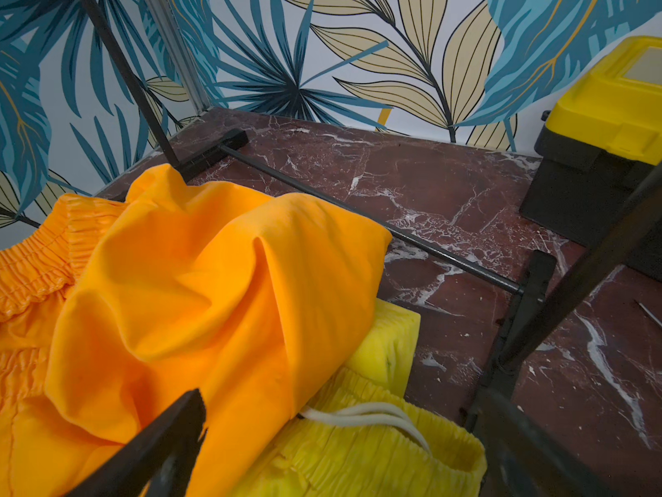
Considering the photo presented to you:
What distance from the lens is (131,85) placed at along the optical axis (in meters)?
0.345

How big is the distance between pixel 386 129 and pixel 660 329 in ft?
1.672

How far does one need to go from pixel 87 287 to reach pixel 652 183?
0.250 metres

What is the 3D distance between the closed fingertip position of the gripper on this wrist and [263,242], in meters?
0.077

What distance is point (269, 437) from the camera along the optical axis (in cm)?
14.7

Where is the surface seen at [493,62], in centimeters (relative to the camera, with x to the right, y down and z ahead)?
(27.0, -28.7, 45.0)

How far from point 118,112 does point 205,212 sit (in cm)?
62.6

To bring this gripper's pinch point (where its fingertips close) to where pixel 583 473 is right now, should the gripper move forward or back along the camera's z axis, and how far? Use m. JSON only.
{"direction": "back", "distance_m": 0.036}

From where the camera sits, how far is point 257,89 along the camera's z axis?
0.679 metres

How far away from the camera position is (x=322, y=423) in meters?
0.164

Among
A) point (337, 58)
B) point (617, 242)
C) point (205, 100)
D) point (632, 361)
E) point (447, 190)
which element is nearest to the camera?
point (617, 242)

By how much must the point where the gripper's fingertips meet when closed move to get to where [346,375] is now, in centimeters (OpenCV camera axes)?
(0.7, 2.6, 8.3)

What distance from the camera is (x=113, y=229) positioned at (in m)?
0.153

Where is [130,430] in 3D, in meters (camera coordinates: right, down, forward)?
(-0.105, 0.090, 0.151)

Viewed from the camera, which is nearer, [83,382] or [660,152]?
[83,382]

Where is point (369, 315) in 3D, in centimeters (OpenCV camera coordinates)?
(2.8, 4.5, 20.1)

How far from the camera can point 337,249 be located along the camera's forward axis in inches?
7.62

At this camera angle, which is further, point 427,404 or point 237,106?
point 237,106

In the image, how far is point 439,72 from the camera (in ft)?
1.617

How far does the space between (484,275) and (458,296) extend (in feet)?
0.130

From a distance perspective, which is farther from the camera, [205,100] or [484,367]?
[205,100]

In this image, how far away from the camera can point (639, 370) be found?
0.889 feet

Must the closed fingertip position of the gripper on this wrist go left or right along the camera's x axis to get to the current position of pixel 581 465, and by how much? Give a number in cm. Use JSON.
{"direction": "right", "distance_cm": 5.3}

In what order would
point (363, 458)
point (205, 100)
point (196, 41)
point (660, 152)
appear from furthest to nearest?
point (205, 100) > point (196, 41) > point (660, 152) > point (363, 458)

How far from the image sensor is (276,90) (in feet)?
2.165

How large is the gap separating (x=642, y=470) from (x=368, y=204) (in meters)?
0.385

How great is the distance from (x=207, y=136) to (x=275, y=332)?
2.029ft
